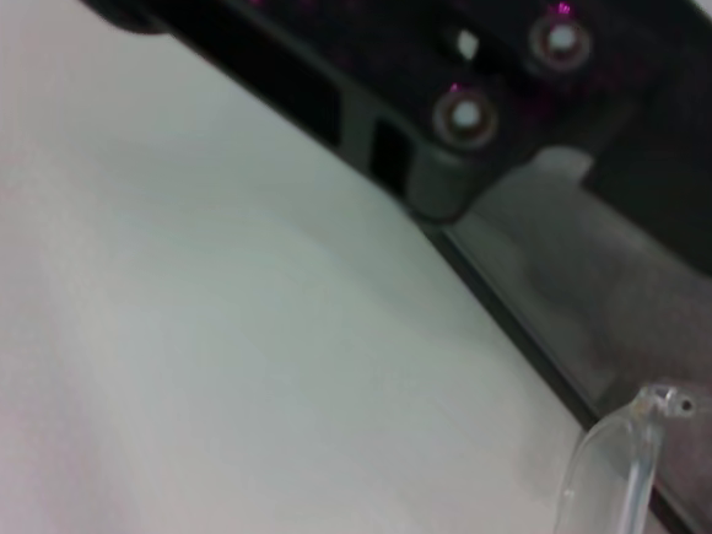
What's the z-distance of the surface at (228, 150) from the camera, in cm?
Maybe 22.7 centimeters.
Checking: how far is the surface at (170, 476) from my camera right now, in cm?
It's about 20.6 centimeters away.
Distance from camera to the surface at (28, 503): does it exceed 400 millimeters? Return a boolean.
False
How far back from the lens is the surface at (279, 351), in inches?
Estimated at 8.4 inches.
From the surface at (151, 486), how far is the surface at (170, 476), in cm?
My estimate is 0.5 centimeters.
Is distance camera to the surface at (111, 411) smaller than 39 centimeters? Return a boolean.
True
